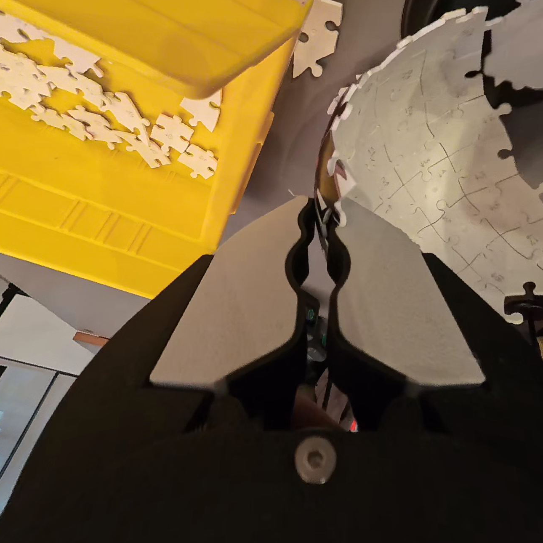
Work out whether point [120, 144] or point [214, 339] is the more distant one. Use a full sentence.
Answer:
Checking point [120, 144] against point [214, 339], the farther from the camera turns out to be point [120, 144].
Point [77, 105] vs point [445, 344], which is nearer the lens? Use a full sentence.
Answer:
Of point [77, 105] and point [445, 344], the camera is closer to point [445, 344].
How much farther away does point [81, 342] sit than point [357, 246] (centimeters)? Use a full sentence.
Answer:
Behind point [357, 246], at a greater camera distance, sits point [81, 342], by 142.1 cm.
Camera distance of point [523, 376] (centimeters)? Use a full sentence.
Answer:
Point [523, 376] has a depth from the camera of 6.1 cm.
